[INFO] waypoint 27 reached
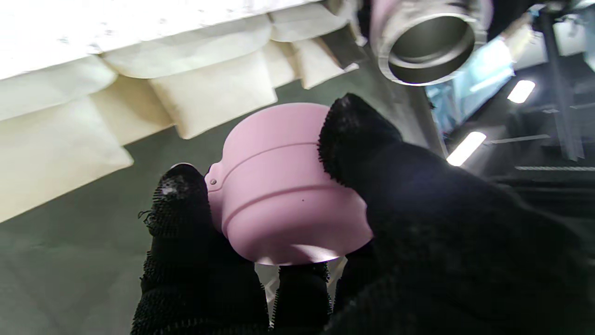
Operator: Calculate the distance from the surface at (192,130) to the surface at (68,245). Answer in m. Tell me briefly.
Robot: About 0.323 m.
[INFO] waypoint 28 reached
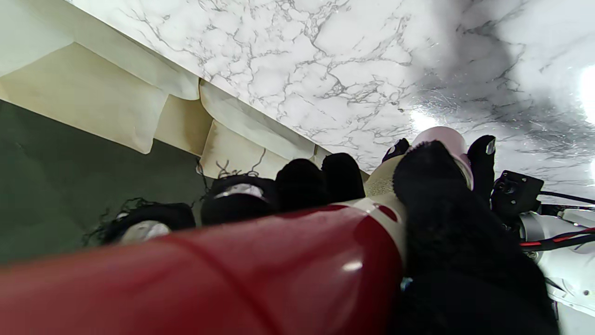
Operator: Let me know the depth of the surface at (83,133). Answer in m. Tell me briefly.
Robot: Close to 0.471 m.
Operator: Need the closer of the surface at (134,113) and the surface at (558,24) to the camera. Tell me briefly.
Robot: Closer: the surface at (558,24)
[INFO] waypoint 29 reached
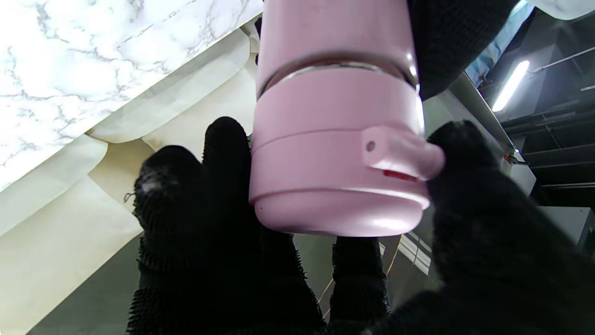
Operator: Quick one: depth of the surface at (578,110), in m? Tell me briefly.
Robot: About 2.647 m.
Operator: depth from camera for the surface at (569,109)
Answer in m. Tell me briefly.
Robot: It's roughly 2.718 m from the lens.
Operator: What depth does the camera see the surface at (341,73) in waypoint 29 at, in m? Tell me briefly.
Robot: It's about 0.078 m away.
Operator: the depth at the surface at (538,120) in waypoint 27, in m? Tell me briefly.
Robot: It's about 3.590 m away.
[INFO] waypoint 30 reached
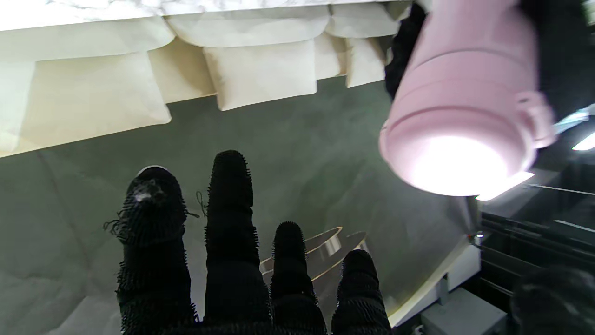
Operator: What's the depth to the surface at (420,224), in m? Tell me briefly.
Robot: It's about 1.123 m away.
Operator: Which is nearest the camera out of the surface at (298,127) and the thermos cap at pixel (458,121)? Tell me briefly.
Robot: The thermos cap at pixel (458,121), by the look of it.
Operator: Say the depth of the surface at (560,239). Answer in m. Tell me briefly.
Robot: 2.686 m.
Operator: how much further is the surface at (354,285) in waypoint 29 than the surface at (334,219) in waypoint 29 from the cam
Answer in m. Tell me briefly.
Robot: 0.040 m more distance.
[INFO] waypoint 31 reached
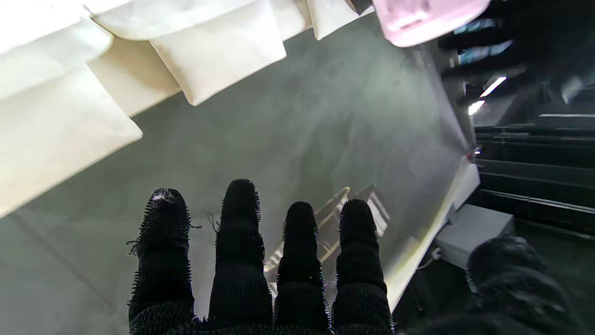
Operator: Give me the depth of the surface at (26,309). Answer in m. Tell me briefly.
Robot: The surface at (26,309) sits about 0.393 m away.
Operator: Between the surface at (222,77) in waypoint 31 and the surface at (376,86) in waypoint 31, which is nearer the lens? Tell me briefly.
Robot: The surface at (222,77) in waypoint 31, it seems.
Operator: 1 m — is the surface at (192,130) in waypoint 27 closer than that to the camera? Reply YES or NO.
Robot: YES
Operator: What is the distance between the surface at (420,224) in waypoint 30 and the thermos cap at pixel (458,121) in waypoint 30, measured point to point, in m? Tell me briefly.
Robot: roughly 1.166 m
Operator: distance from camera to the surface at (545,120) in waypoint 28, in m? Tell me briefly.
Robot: 0.373 m or so.
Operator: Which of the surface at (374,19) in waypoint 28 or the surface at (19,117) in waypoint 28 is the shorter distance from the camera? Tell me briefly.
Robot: The surface at (374,19) in waypoint 28, I think.
